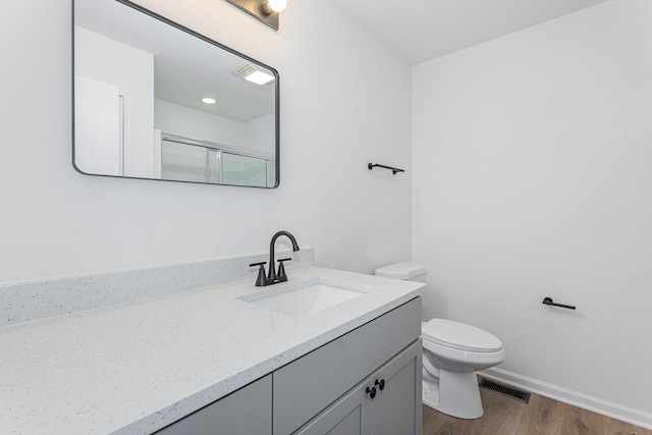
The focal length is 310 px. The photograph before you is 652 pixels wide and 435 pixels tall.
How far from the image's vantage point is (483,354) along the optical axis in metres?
1.60

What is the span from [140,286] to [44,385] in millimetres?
496

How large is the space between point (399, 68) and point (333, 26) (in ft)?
2.71

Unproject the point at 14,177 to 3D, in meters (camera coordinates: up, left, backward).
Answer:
(0.10, 0.81, -0.80)

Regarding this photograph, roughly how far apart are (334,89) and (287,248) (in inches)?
38.1

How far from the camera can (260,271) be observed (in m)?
1.20

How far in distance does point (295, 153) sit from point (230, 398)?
1.18 m

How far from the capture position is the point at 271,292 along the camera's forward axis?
1.17 m

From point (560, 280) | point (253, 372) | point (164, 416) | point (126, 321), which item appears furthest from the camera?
point (560, 280)

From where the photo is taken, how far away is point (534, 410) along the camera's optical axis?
5.96 feet

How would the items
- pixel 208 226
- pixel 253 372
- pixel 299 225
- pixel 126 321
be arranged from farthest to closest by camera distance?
pixel 299 225 > pixel 208 226 > pixel 126 321 > pixel 253 372

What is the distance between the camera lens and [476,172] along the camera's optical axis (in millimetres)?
2250

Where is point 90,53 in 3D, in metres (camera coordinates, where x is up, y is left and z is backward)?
(0.49, 0.70, -0.91)

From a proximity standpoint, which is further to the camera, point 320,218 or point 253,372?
point 320,218

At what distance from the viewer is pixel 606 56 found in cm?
180

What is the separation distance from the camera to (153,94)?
3.43ft

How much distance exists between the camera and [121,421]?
0.43 meters

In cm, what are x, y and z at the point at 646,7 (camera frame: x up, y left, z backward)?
(116, -177, -169)

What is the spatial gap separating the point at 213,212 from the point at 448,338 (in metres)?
1.42

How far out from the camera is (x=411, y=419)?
3.96ft

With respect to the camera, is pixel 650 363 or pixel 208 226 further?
pixel 650 363

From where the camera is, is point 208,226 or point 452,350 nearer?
point 208,226

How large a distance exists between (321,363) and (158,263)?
669mm
